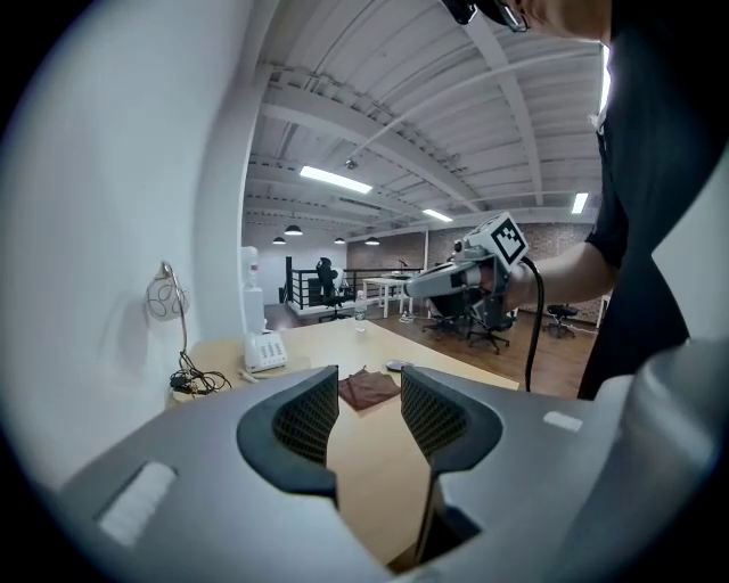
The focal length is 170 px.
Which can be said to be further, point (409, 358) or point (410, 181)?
point (410, 181)

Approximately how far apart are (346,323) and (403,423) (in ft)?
2.503

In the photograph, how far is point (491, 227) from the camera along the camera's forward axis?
19.2cm

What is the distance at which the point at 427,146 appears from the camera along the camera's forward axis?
2.172m

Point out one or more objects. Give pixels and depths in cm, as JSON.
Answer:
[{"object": "cloth", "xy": [367, 387], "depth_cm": 49.3}]

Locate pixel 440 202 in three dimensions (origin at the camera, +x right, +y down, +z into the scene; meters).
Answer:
(2.000, -2.328, 4.158)

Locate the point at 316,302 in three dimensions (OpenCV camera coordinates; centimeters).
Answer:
(-108.6, 31.0, 363.5)

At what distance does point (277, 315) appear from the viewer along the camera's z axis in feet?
11.522

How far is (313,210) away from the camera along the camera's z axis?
4846 mm

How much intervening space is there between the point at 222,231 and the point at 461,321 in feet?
12.507

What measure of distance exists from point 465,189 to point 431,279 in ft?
14.087

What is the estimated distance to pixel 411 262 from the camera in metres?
5.164

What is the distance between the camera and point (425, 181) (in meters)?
3.320

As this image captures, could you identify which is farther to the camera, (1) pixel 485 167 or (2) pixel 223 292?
(1) pixel 485 167

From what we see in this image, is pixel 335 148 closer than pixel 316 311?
Yes

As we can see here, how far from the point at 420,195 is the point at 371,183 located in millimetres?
1341

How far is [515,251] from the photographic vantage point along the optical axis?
19.3 centimetres

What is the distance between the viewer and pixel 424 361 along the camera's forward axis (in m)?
0.666
